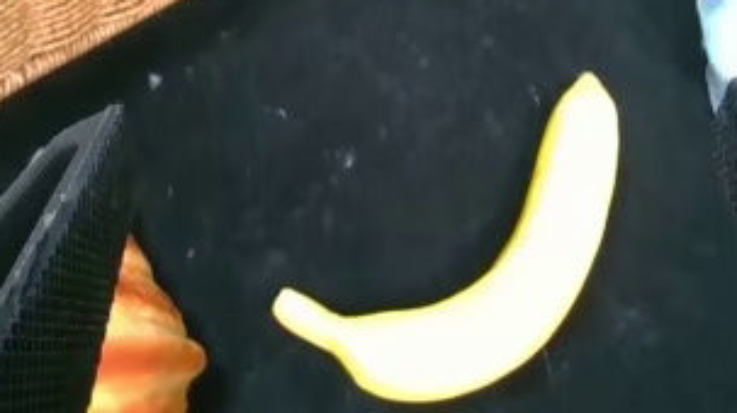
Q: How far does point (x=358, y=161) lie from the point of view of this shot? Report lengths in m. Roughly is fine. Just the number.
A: 0.35
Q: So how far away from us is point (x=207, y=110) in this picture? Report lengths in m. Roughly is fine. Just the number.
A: 0.34
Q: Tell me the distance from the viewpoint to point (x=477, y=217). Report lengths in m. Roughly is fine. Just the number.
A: 0.35
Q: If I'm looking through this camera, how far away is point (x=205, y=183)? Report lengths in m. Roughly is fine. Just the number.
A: 0.33
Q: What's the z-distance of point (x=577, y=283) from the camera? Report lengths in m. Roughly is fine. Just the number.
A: 0.31
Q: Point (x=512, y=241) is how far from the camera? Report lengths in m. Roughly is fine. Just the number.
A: 0.32
